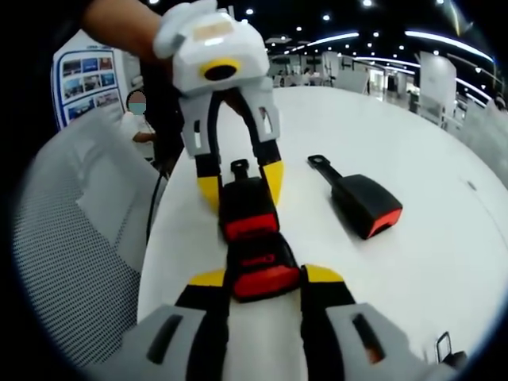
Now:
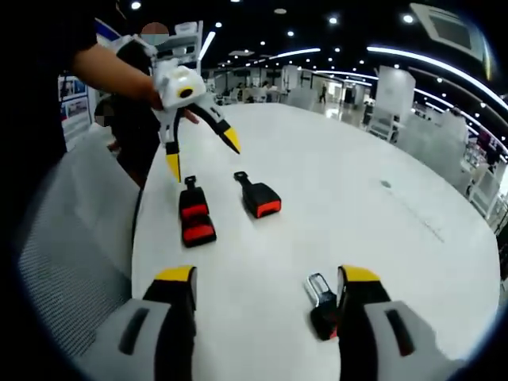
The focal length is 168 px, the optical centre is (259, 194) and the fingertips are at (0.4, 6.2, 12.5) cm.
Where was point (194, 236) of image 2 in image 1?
[257, 290]
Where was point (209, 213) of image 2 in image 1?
[279, 229]
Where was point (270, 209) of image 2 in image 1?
[387, 222]
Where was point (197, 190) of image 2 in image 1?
[254, 183]
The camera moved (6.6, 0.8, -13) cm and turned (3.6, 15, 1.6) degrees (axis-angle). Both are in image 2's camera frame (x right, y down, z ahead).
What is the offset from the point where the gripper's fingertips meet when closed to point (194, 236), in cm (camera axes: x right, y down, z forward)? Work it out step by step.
In image 1: (257, 290)
Lens distortion: large, but it has little effect on this depth
With the camera's turn undone = (257, 290) rotated by (-3.6, -15, -1.6) degrees = (214, 309)
Disparity in y = 309 − 236 = 73 px
Pixels from centre = 309 − 194 = 115 px
Depth = (focal length × move down − pixels from centre × move ahead) ÷ disparity = (168 × 0.8 − 115 × (-13)) ÷ 73 = (134.4 − (-1495)) ÷ 73 = 1629.4 ÷ 73 = 22.3 cm
Right of the camera ≈ -9.3 cm
Down from the camera ≈ 5.9 cm
From the fingertips = (right, down, depth) − fingertips = (-9.3, 5.9, 22.3) − (0.4, 6.2, 12.5) = (-9.7, -0.3, 9.8) cm
Is that point where the fingertips would close? no
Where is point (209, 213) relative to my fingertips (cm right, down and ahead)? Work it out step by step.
In image 1: (279, 229)
Lens distortion: too large to triangulate
Estimated depth ≈ 27.3 cm
Right of the camera ≈ -8.5 cm
Down from the camera ≈ 3.1 cm
From the fingertips = (right, down, depth) − fingertips = (-8.5, 3.1, 27.3) − (0.4, 6.2, 12.5) = (-8.9, -3.1, 14.8) cm
Is that point where the fingertips would close? no
